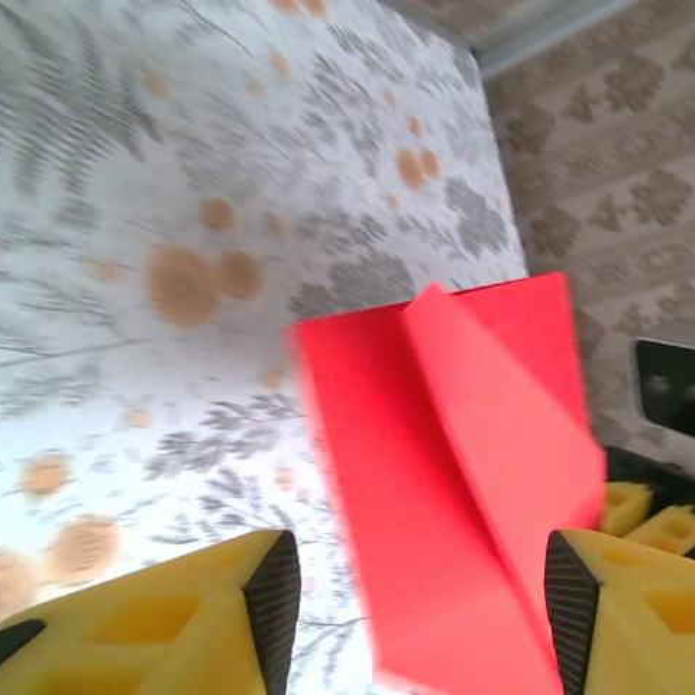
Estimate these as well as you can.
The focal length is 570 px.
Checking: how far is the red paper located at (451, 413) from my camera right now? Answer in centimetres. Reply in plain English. Relative to the camera, the red paper located at (451, 413) sits at a depth of 14.2 centimeters.
